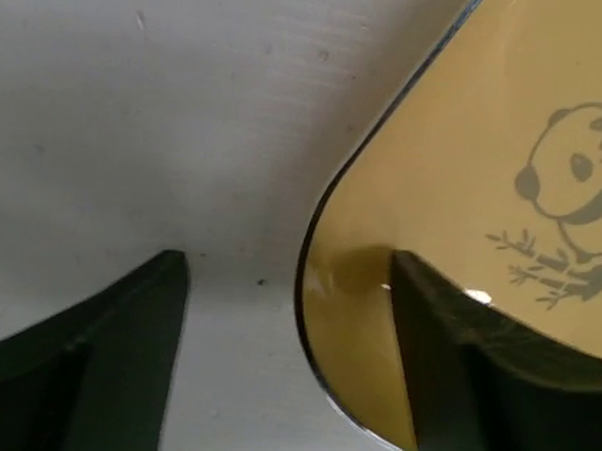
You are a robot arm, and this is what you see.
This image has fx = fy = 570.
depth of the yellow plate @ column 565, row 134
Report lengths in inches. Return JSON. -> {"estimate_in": 5.7}
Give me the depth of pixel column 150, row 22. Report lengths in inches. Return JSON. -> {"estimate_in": 5.1}
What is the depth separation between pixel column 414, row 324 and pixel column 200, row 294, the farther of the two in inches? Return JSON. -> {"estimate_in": 1.6}
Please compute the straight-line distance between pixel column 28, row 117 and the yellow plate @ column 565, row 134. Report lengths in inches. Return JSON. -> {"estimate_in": 5.3}
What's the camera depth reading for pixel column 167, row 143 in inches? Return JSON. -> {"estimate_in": 5.5}
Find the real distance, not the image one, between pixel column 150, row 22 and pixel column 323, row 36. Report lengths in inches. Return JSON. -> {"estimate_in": 1.6}
